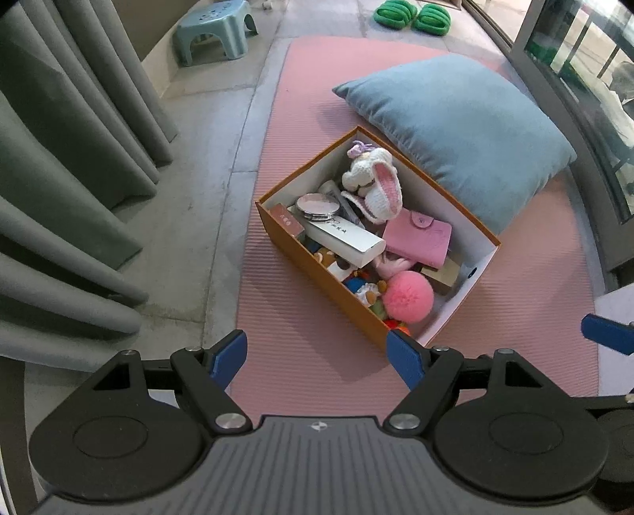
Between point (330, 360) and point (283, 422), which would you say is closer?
point (283, 422)

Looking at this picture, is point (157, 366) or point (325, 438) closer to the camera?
point (325, 438)

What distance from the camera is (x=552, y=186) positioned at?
51.9 cm

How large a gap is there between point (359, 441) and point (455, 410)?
0.03m

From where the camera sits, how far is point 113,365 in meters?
0.07

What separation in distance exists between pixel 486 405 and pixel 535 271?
53.6 centimetres

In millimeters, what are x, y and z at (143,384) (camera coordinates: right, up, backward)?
(-51, -34, -68)

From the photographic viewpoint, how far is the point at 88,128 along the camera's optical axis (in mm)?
575

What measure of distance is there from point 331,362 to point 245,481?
0.41 m

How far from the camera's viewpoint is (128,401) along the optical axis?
59 mm

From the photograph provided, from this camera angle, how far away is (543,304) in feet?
1.40

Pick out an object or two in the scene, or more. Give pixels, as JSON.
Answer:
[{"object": "orange cardboard box", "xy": [317, 273]}, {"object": "round compact mirror", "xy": [317, 206]}, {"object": "pink wallet", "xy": [417, 237]}, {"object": "white bunny plush", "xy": [368, 180]}, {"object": "white long box", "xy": [349, 237]}, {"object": "small stool", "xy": [214, 31]}]

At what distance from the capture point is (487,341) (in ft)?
1.37

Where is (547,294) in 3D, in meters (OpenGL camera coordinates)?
(0.428, -0.055, -0.433)

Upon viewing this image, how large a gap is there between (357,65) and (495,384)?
861 millimetres

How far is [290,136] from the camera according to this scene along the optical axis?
58.0 cm

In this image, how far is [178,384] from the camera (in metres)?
0.09

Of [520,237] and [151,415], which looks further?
[520,237]
